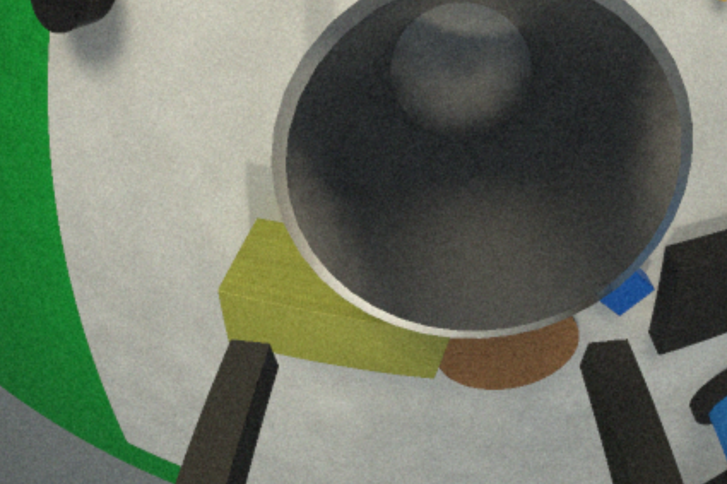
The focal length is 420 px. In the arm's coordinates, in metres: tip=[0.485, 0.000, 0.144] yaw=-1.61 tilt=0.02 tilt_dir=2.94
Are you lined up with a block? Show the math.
Block: pixel (313, 313)
Where the gripper would land: (429, 175)
Offset right in the image ≈ -0.046 m
Offset up in the image ≈ -0.034 m
Image right, in the arm's axes = (cos(yaw), sin(yaw)) = (cos(-1.61), sin(-1.61)) = (-0.039, -0.999)
Image up, in the arm's axes = (-sin(yaw), cos(yaw)) = (0.999, -0.039)
Move = offset right * image right + offset up * image up = -0.046 * (-0.039, -0.999) + (-0.034) * (0.999, -0.039) = (-0.032, 0.047) m
New position = tip + move = (0.485, 0.000) + (-0.032, 0.047) = (0.453, 0.047) m
Distance to move = sqrt((-0.032)^2 + 0.047^2) = 0.057 m
Lined up (within 0.02 m)? 0.057 >= 0.02, so no
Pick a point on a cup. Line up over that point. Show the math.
Cup: pixel (483, 147)
Where the gripper would land: (429, 175)
Offset right in the image ≈ 0.021 m
Offset up in the image ≈ 0.020 m
Image right, in the arm's axes = (cos(yaw), sin(yaw)) = (cos(-1.61), sin(-1.61)) = (-0.039, -0.999)
Image up, in the arm's axes = (-sin(yaw), cos(yaw)) = (0.999, -0.039)
Move = offset right * image right + offset up * image up = 0.021 * (-0.039, -0.999) + 0.020 * (0.999, -0.039) = (0.019, -0.022) m
New position = tip + move = (0.485, 0.000) + (0.019, -0.022) = (0.504, -0.022) m
Distance to move = sqrt(0.019^2 + (-0.022)^2) = 0.029 m
Lined up before the move (within 0.02 m)? 0.029 >= 0.02, so no
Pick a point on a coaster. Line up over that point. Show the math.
Coaster: pixel (510, 356)
Where the gripper would land: (429, 175)
Offset right in the image ≈ 0.052 m
Offset up in the image ≈ -0.130 m
Image right, in the arm's axes = (cos(yaw), sin(yaw)) = (cos(-1.61), sin(-1.61)) = (-0.039, -0.999)
Image up, in the arm's axes = (-sin(yaw), cos(yaw)) = (0.999, -0.039)
Move = offset right * image right + offset up * image up = 0.052 * (-0.039, -0.999) + (-0.130) * (0.999, -0.039) = (-0.132, -0.047) m
New position = tip + move = (0.485, 0.000) + (-0.132, -0.047) = (0.353, -0.047) m
Distance to move = sqrt((-0.132)^2 + (-0.047)^2) = 0.140 m
Lined up before the move (within 0.02 m)? 0.140 >= 0.02, so no
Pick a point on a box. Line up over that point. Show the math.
Box: pixel (722, 281)
Where the gripper would land: (429, 175)
Offset right in the image ≈ 0.169 m
Offset up in the image ≈ -0.057 m
Image right, in the arm's axes = (cos(yaw), sin(yaw)) = (cos(-1.61), sin(-1.61)) = (-0.039, -0.999)
Image up, in the arm's axes = (-sin(yaw), cos(yaw)) = (0.999, -0.039)
Move = offset right * image right + offset up * image up = 0.169 * (-0.039, -0.999) + (-0.057) * (0.999, -0.039) = (-0.064, -0.167) m
New position = tip + move = (0.485, 0.000) + (-0.064, -0.167) = (0.421, -0.167) m
Distance to move = sqrt((-0.064)^2 + (-0.167)^2) = 0.179 m
Lined up before the move (within 0.02 m)? 0.179 >= 0.02, so no
